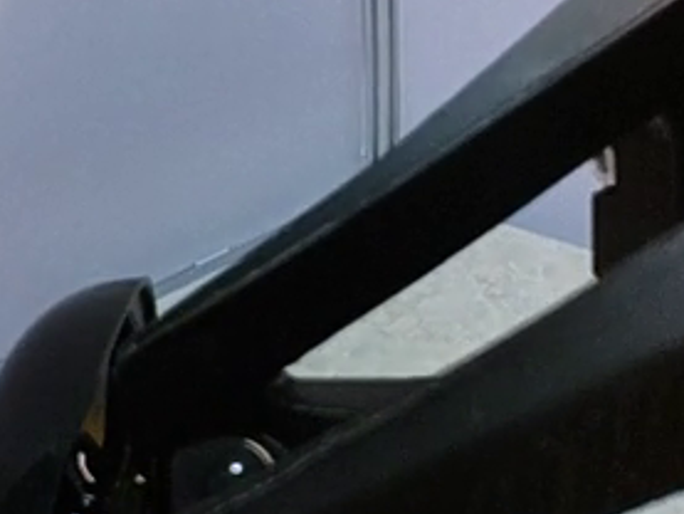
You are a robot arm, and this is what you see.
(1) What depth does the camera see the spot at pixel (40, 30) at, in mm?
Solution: 611 millimeters or so.
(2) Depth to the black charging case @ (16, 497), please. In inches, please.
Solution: 2.6 inches.
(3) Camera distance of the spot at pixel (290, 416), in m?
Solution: Looks like 0.083 meters.
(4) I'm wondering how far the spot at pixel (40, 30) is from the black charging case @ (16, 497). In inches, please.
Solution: They're about 24.2 inches apart.
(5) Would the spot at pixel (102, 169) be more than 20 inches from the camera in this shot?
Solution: Yep.
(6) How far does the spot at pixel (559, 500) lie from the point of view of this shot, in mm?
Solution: I'd say 46 millimeters.
